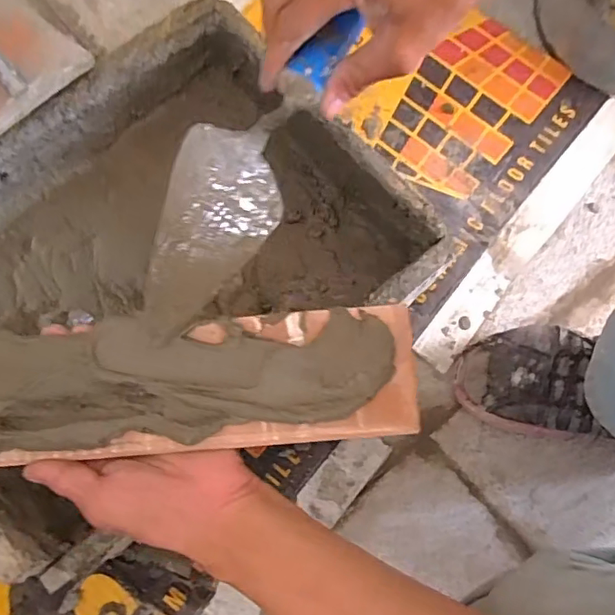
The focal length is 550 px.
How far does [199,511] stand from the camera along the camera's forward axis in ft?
1.02

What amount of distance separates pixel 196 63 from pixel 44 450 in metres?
0.46

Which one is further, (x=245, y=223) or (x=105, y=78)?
(x=105, y=78)

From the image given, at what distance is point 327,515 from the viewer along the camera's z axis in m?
0.53

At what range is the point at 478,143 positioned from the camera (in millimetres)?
661

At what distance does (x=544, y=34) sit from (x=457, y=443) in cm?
48.8

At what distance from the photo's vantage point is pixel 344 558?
30.8cm

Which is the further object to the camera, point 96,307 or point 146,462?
point 96,307

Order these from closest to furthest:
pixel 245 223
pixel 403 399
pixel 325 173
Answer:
pixel 403 399, pixel 245 223, pixel 325 173

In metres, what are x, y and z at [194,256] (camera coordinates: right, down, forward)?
(-0.072, -0.031, 0.351)

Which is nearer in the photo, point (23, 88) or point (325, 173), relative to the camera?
point (23, 88)

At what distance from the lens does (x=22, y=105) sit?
525 millimetres

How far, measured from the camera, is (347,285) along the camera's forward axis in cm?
58.3

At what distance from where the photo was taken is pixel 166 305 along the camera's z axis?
0.33 metres

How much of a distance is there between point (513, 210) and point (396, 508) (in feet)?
1.16

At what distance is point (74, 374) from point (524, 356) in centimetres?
42.1

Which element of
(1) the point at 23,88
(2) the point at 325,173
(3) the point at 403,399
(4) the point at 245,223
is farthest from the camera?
(2) the point at 325,173

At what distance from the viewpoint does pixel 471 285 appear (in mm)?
610

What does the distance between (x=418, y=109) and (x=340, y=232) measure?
0.636 feet

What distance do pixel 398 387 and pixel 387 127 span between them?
1.377 ft

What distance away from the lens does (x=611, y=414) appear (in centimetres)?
45.7

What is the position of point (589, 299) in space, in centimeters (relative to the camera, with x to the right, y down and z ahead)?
(31.0, -0.6, 61.0)

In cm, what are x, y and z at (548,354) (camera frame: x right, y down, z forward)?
(24.0, 4.9, 54.7)
